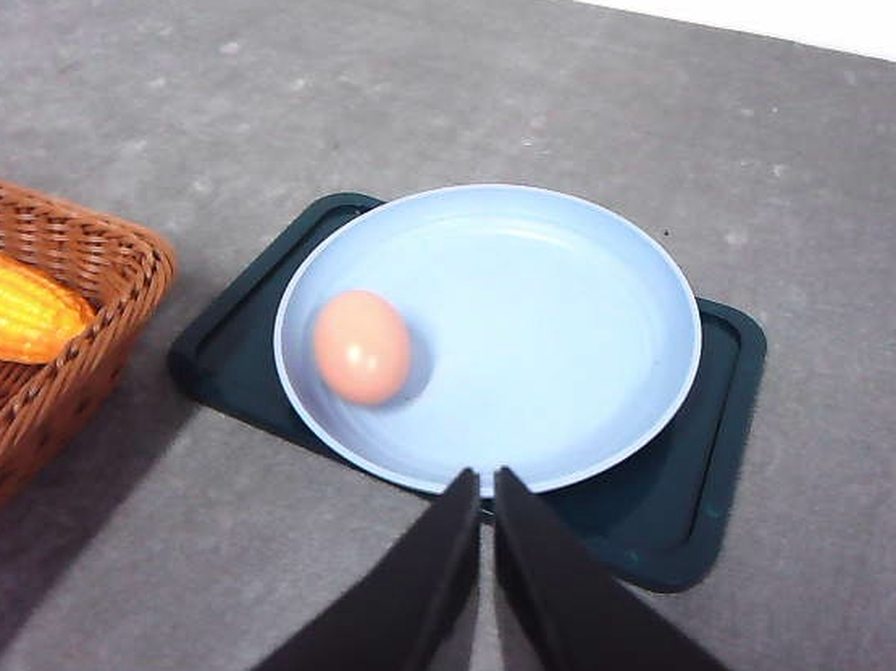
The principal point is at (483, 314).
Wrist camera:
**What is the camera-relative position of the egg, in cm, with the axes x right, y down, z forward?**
[-5.4, 1.4, 31.9]

